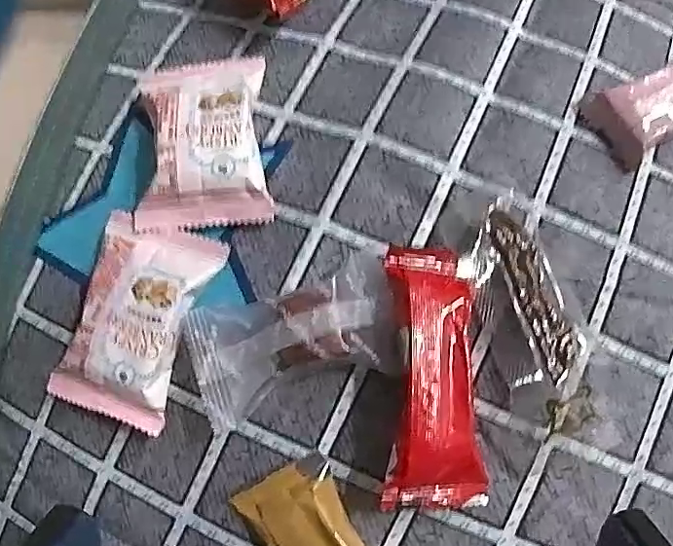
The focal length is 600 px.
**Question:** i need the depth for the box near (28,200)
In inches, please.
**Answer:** 9.5 in

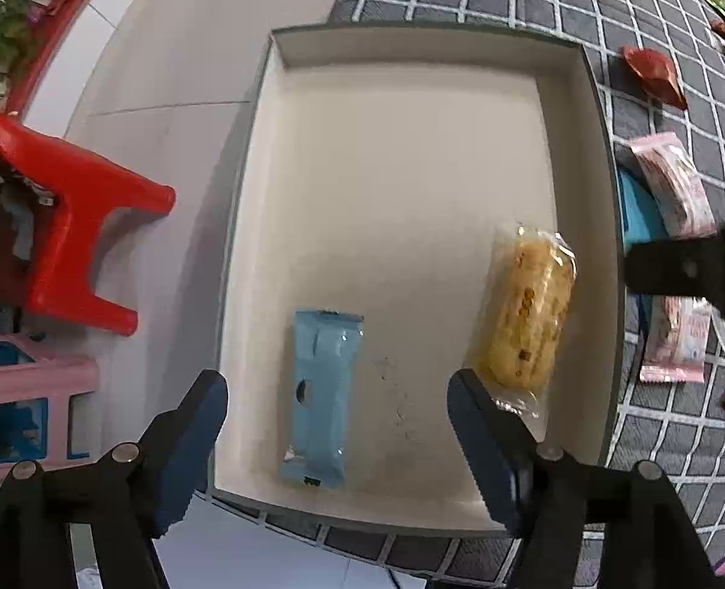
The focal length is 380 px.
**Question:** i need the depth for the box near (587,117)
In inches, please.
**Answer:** 7.0 in

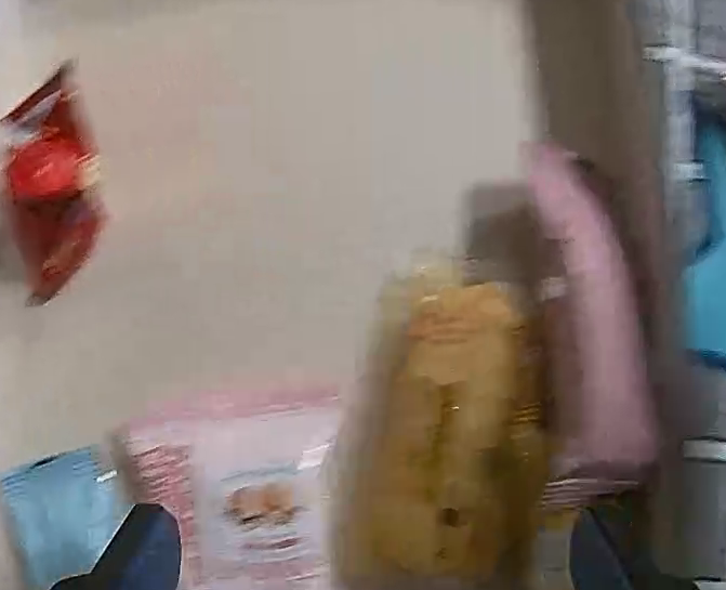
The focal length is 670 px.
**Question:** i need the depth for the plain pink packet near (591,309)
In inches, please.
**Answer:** 6.2 in

